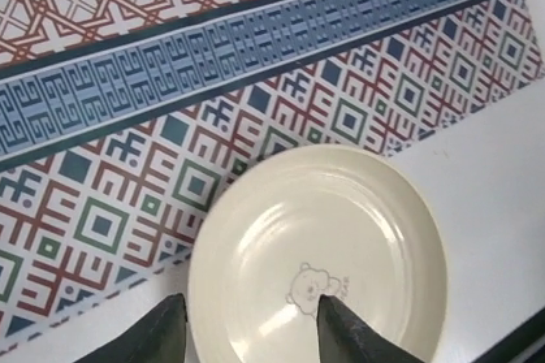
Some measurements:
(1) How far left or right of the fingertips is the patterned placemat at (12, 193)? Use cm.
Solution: Left by 12.8 cm
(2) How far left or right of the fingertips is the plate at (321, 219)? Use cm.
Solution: Right by 4.6 cm
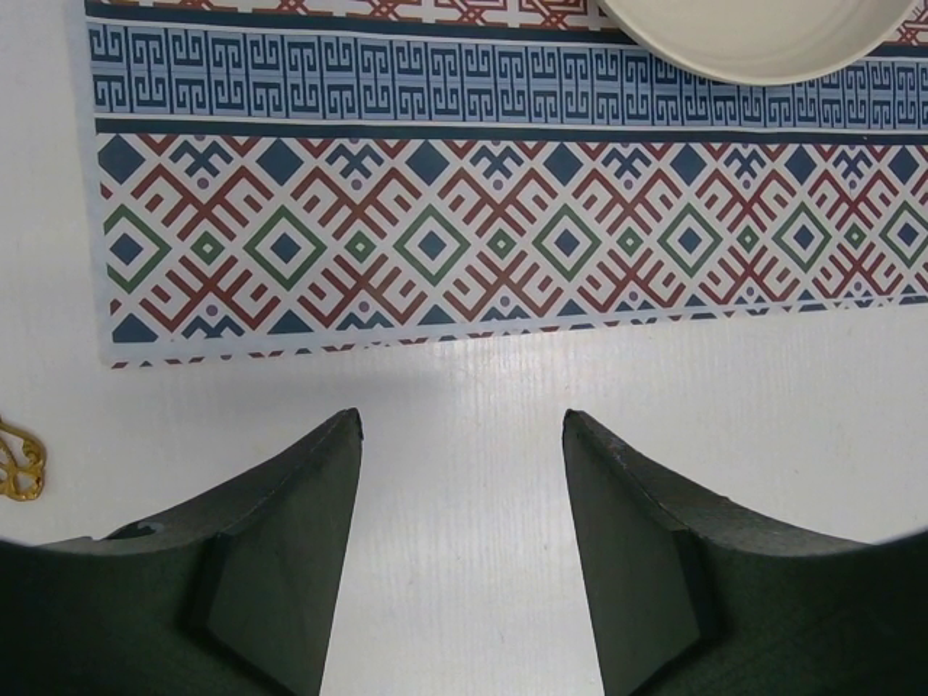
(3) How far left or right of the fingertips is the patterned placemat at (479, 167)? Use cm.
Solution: Right by 0.6 cm
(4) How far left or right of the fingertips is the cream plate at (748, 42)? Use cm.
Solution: Right by 13.5 cm
